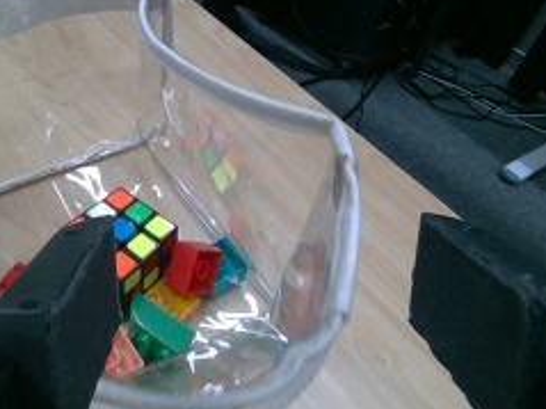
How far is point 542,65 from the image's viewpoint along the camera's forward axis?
1.96 metres

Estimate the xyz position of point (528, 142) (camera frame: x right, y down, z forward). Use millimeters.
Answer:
(901, -218, 1863)

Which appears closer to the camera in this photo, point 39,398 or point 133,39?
point 39,398

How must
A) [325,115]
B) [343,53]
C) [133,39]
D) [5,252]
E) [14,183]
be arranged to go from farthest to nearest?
[343,53] → [133,39] → [14,183] → [5,252] → [325,115]

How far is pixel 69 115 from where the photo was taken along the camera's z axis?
0.46 metres

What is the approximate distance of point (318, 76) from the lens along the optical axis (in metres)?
1.81

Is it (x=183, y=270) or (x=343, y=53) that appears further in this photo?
(x=343, y=53)

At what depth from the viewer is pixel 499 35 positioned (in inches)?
84.14

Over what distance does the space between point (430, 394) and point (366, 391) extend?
4.8 cm

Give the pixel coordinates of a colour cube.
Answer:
[124, 238]

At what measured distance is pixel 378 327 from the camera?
0.39 metres

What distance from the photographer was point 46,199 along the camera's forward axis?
1.265ft

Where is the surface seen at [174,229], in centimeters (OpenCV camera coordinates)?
(-6.5, 1.7, 32.4)

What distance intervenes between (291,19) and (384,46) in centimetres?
35.4

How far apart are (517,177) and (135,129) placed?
149.6 centimetres

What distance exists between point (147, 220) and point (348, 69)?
5.399 ft

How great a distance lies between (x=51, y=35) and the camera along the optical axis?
21.21 inches

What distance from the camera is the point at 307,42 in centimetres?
181.3
